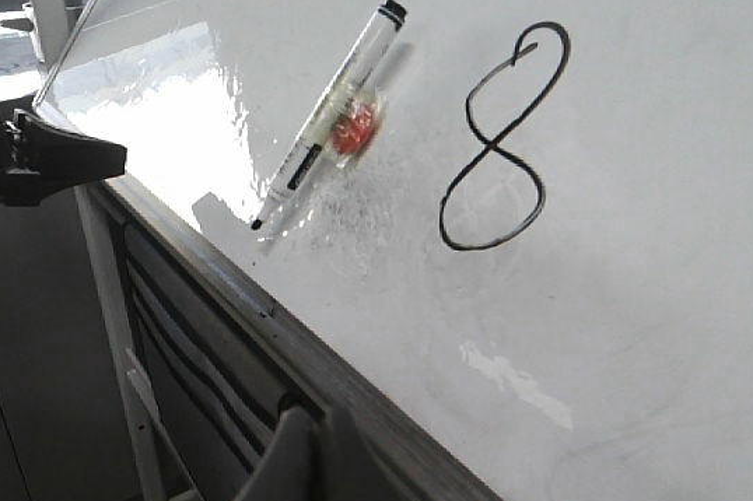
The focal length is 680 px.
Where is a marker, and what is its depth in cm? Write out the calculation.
Position in the image: (381, 31)
Endpoints: (255, 229), (398, 3)
Apparent size = √((398 − 255)² + (229 − 3)²) = 267 px
Physical size ≈ 14.1 cm
Distance = focal length × physical size / apparent size = 680 × 14.1 / 267 = 35.9 cm
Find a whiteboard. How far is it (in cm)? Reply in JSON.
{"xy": [577, 357], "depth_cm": 23.7}
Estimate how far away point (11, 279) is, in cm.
100.6
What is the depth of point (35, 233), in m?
0.990
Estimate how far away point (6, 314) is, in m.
1.023
